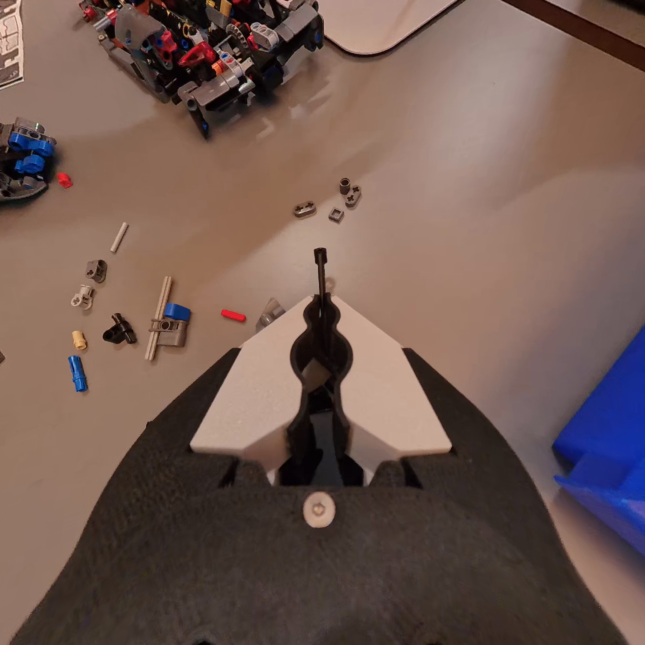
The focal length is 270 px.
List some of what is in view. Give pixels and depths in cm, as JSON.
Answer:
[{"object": "thin black rod", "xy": [320, 268], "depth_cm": 15.5}, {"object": "blue bin", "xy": [607, 454], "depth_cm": 9.9}, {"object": "blue pin", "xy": [77, 373], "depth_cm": 16.7}, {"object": "red pin", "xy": [233, 315], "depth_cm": 16.7}, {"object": "blue-and-grey sub-assembly", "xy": [24, 160], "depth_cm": 20.4}, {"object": "large Lego model", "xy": [209, 52], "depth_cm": 16.7}]

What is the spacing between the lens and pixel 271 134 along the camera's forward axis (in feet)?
0.687

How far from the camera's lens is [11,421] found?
16.8 cm

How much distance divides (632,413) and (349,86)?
0.875 feet

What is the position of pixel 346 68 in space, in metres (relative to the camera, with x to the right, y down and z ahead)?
(0.020, -0.206, 0.220)

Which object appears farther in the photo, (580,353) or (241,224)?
(241,224)

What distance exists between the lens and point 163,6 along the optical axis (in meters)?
0.222

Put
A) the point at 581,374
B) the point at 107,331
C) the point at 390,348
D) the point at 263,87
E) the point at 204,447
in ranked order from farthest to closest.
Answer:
the point at 263,87 > the point at 107,331 > the point at 581,374 > the point at 390,348 > the point at 204,447

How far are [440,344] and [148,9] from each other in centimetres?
33.7

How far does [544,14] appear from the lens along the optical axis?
8.33 inches

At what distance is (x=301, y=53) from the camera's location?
0.230 meters

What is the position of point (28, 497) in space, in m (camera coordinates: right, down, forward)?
(-0.168, 0.100, 0.155)

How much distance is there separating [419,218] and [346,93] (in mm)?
126

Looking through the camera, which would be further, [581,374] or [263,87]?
[263,87]

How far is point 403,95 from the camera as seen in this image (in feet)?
0.675

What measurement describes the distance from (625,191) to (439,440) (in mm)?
215

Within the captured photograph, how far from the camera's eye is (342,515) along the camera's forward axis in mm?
49

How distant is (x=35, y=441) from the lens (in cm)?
16.3
